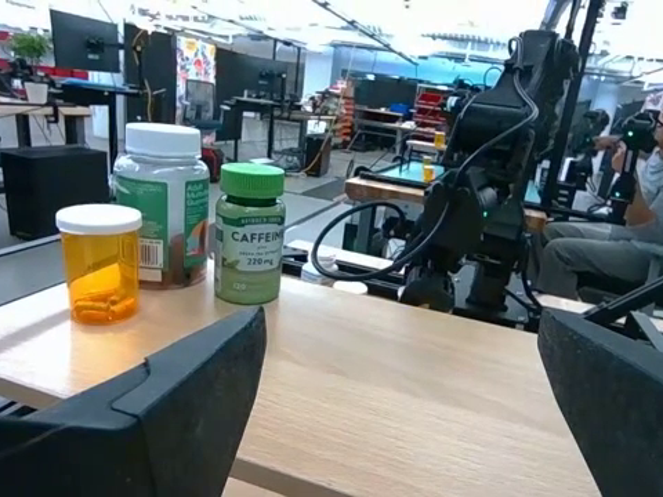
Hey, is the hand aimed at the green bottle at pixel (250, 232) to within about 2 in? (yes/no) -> No
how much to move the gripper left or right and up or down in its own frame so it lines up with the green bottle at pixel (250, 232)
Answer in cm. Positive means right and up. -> (-9.4, -3.8)
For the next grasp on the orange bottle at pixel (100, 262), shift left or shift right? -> left
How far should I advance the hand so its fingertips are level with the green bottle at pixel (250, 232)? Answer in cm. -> 19.8
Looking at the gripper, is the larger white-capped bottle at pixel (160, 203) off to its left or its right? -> left
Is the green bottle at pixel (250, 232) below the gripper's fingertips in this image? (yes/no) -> No
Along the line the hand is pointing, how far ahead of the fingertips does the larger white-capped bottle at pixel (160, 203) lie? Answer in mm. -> 200
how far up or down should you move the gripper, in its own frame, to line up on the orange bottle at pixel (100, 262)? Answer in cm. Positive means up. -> -4.2
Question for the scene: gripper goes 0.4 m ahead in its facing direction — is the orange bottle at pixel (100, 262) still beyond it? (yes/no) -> No
